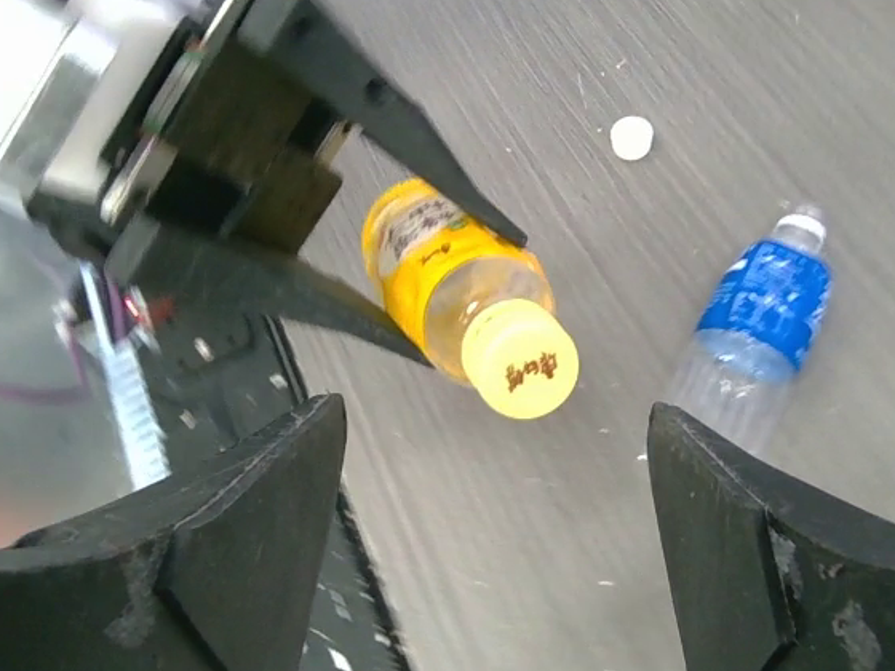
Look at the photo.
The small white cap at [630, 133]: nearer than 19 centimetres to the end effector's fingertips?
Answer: No.
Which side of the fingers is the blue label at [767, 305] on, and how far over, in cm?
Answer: Right 16 centimetres.
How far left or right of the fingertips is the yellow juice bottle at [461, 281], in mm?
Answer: Left 12 millimetres.
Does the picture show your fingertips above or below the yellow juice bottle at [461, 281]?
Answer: Below.
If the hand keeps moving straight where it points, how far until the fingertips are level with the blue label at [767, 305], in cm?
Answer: 19 centimetres.
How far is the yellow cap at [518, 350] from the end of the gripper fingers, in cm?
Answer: 4 centimetres.
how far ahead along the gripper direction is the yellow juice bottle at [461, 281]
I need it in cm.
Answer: 7 centimetres.
